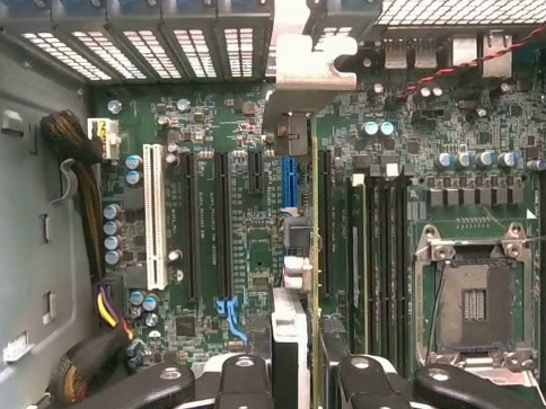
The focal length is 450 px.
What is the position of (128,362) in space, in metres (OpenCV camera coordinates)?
(-0.086, 0.094, 0.263)

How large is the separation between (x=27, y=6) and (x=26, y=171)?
0.073 metres

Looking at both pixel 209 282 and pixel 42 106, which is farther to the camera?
pixel 209 282

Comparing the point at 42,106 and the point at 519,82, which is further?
the point at 519,82

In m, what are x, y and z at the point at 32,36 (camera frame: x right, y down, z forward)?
(-0.097, -0.068, 0.174)

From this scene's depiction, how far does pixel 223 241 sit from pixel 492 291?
0.564ft

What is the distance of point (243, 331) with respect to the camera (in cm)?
27.7

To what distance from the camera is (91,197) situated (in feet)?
0.834

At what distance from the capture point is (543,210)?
281 mm

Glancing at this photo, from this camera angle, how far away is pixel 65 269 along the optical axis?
23.7 cm

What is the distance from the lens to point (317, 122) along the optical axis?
0.275m

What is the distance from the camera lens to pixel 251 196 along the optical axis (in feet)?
0.900

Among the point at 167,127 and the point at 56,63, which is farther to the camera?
the point at 167,127

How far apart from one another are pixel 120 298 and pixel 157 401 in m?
0.181

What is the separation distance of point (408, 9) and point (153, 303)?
215 millimetres

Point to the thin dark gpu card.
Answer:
(292, 256)

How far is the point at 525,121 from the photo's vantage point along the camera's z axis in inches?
11.03

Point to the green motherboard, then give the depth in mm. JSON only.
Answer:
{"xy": [235, 246], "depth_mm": 275}

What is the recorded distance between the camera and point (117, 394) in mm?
94
